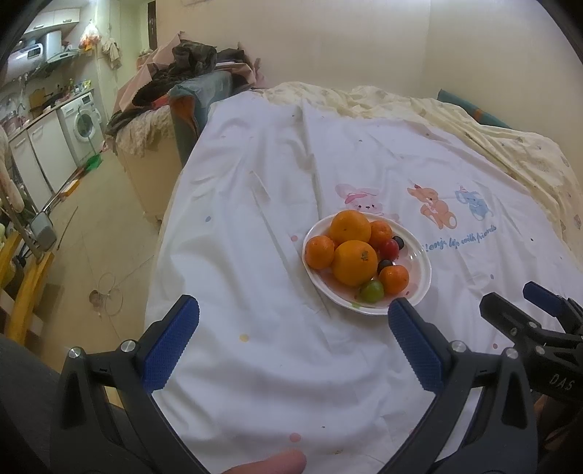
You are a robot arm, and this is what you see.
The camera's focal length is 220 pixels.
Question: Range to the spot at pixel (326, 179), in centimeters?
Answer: 45.6 cm

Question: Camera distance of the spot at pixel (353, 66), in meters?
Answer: 1.265 m

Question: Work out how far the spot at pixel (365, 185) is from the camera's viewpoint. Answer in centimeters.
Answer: 45.8 cm

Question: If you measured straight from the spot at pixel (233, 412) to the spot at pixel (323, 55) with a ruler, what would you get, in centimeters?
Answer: 177.9 cm

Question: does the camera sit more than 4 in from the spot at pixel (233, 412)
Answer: yes

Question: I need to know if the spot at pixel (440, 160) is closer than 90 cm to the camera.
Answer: yes

